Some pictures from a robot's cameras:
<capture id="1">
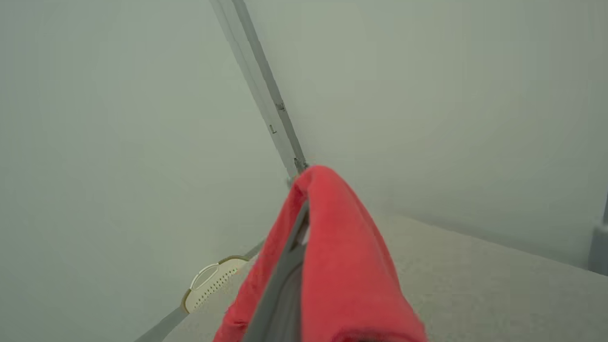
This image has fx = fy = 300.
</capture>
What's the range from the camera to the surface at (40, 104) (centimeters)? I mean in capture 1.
63.9 centimeters
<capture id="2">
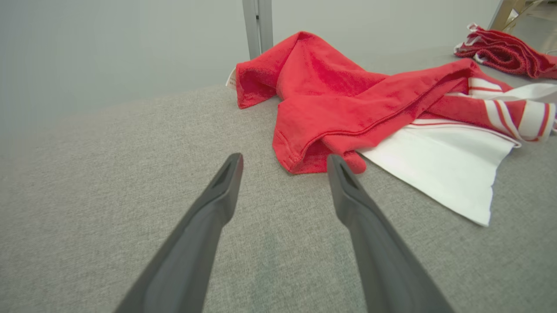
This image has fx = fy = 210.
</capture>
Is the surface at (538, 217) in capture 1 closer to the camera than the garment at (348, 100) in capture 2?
no
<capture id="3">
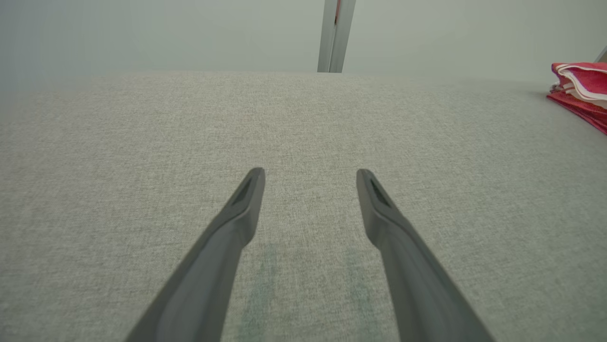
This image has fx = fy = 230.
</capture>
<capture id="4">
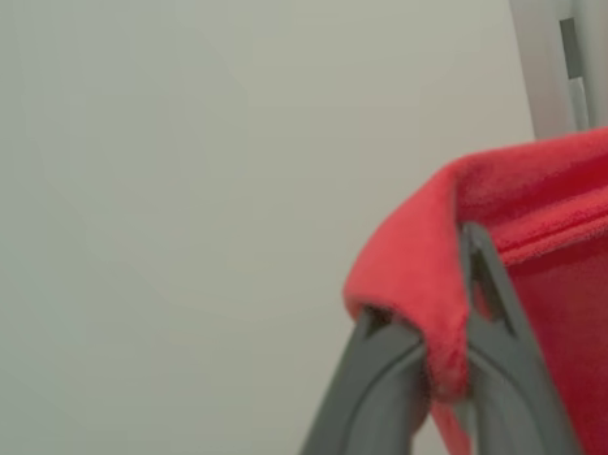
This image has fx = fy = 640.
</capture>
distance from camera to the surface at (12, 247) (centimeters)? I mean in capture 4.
38.2 centimeters
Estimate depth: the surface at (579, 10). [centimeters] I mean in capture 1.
41.6 centimeters
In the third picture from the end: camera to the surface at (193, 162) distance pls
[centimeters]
20.7 centimeters
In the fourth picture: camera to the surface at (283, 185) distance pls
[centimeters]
37.9 centimeters
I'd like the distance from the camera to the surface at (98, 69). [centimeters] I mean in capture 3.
56.8 centimeters
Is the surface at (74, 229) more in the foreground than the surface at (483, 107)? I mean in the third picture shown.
yes
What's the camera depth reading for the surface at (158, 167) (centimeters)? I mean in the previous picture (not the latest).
17.5 centimeters
